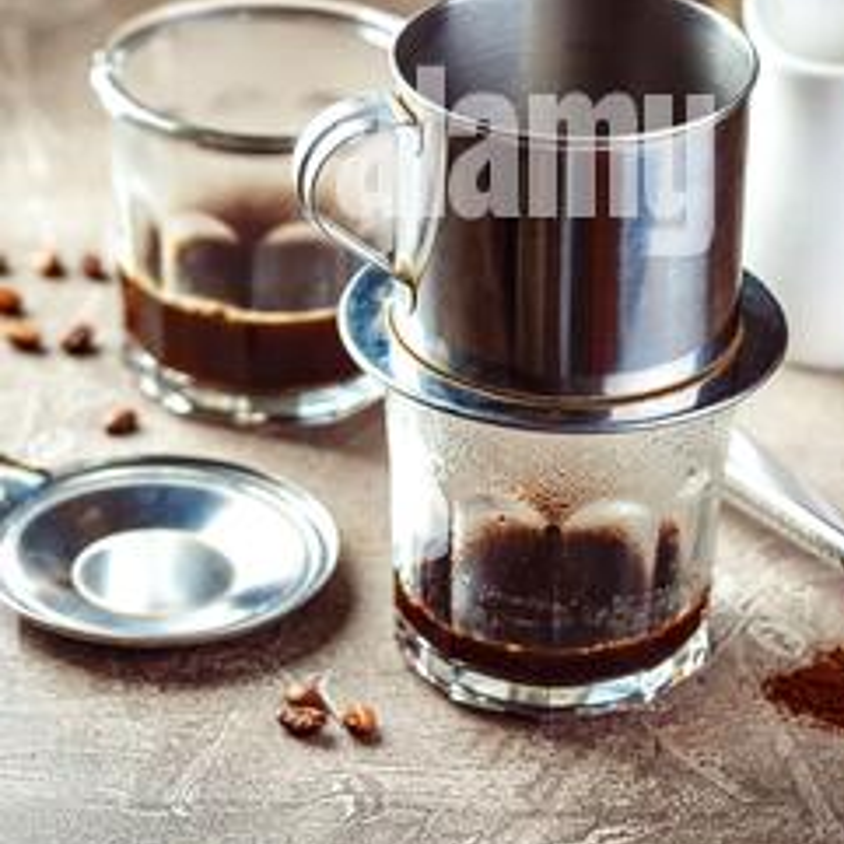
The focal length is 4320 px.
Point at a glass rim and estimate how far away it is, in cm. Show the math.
Position in the image: (204, 12)
Edge pixels: (96, 92), (397, 15)
Size in the image = √((397 − 96)² + (92 − 15)²) = 311 px
True size ≈ 8.0 cm
Distance from the camera = focal length × true size ÷ size in the image = 4320 × 8.0 ÷ 311 = 111.1 cm
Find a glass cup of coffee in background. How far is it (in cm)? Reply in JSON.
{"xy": [232, 201], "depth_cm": 111.1}
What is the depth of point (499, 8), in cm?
100.9
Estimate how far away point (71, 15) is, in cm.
129.9
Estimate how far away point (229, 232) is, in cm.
111.2
